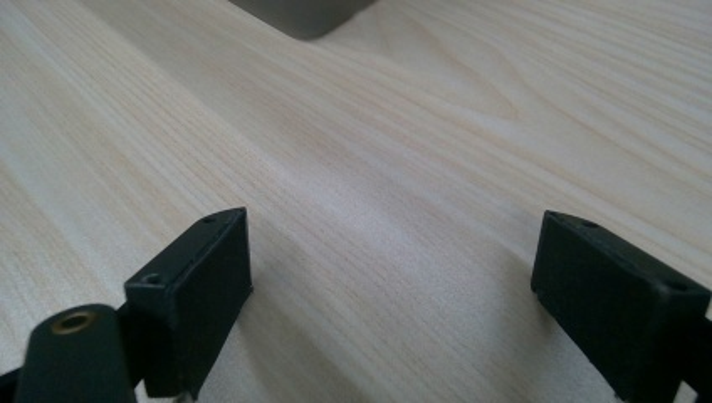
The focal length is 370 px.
the spot at pixel (193,81) depth beyond the spot at pixel (551,301) (cm)	5
the spot at pixel (667,111) depth estimate (cm)	13
farther from viewpoint the spot at pixel (449,133) vs the spot at pixel (98,29)	spot at pixel (98,29)
